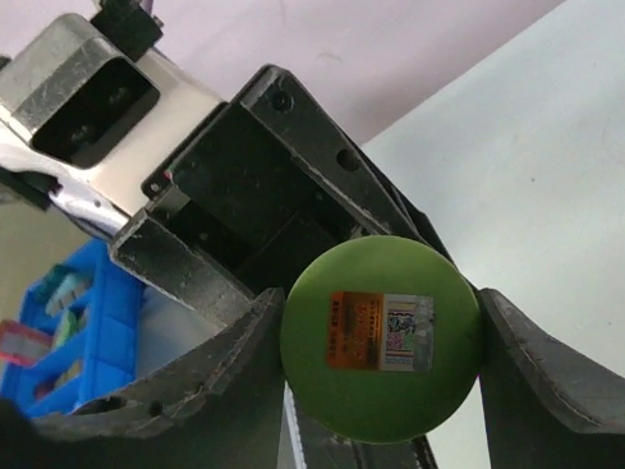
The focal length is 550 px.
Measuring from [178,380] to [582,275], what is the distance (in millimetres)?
486

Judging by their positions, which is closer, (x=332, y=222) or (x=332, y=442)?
(x=332, y=222)

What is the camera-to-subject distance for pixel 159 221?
216mm

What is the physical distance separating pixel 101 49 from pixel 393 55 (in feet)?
2.135

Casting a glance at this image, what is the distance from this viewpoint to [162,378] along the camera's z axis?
0.293ft

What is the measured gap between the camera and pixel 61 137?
193 mm

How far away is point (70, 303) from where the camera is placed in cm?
94.5

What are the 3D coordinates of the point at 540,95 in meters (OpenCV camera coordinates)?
(0.278, -0.171, 0.642)

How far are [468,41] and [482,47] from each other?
1.08 inches

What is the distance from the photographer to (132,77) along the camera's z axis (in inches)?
7.70

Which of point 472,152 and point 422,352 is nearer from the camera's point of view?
point 422,352

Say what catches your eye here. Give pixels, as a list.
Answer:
- blue bin (78, 330)

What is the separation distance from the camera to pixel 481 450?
465 mm

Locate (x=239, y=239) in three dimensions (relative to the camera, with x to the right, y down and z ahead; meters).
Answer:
(-0.030, 0.002, 0.239)

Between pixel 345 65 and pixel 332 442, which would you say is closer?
pixel 332 442

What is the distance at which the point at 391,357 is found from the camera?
0.421 ft

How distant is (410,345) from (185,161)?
0.407ft

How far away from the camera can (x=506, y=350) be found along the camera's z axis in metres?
0.096
